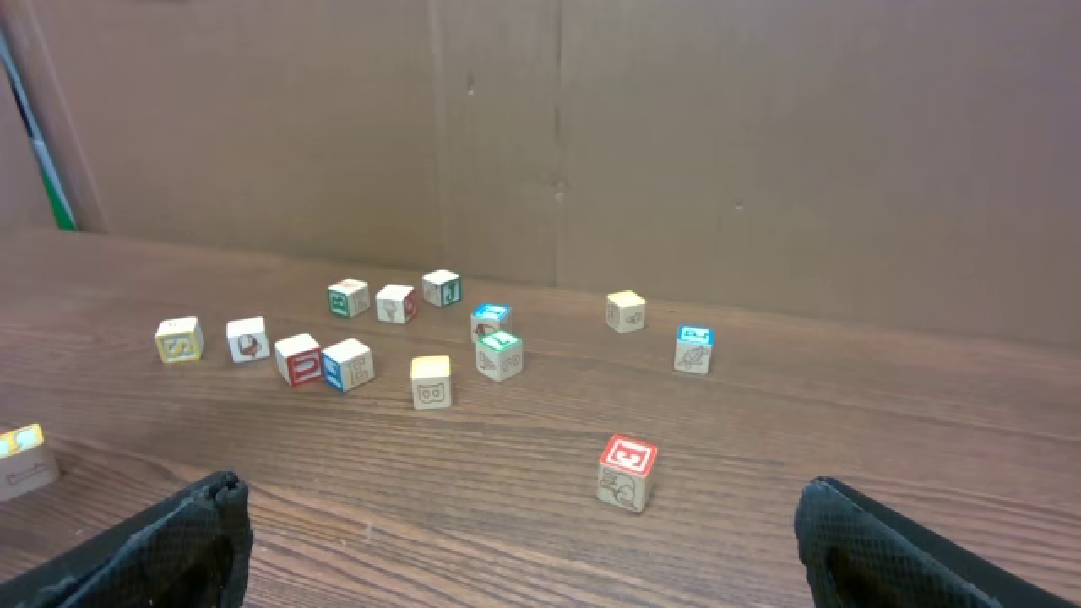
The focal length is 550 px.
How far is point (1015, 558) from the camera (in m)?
0.305
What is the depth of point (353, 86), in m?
0.640
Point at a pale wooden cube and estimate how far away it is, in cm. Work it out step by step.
Pixel: (629, 456)
Opposite edges: (615, 505), (637, 439)
Size in the image = sqrt((637 - 615)**2 + (505 - 439)**2) = 70 px
Actual size ~ 4.2 cm
Distance from the camera = focal length * actual size / size in the image = 550 * 4.2 / 70 = 33.0 cm
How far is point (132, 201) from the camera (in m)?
0.867
